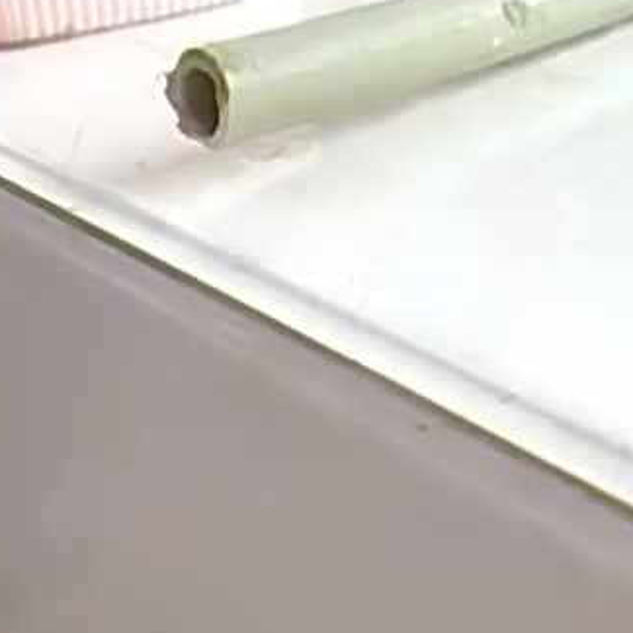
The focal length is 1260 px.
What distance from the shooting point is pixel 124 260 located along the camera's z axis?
0.830 feet

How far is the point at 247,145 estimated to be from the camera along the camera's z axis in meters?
0.263

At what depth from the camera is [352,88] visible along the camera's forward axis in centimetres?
27.4

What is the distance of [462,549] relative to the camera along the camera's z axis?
0.205 metres

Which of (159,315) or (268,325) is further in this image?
(159,315)

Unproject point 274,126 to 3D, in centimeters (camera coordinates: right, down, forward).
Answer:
(-0.8, -3.9, 26.3)

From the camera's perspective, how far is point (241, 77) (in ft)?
0.815

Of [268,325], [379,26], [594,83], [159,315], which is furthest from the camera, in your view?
[594,83]

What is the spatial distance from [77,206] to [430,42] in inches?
3.32

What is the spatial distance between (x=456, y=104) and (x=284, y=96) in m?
0.051

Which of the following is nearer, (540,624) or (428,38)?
(540,624)

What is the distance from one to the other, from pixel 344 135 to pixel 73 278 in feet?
0.216

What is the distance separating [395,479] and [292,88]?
3.49 inches

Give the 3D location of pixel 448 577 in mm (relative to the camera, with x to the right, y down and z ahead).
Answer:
(23, 45, 213)

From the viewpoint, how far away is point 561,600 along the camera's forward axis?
18.5cm

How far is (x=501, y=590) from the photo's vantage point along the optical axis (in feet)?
0.650

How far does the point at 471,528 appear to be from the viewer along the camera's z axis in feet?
0.645

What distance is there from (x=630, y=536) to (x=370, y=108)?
5.45 inches

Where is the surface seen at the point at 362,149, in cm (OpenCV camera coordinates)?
(1.0, -3.6, 28.2)

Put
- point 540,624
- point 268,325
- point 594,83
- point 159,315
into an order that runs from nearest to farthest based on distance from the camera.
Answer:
point 540,624
point 268,325
point 159,315
point 594,83

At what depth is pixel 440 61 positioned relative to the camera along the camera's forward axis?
0.285 meters

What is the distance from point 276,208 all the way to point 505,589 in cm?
11.5
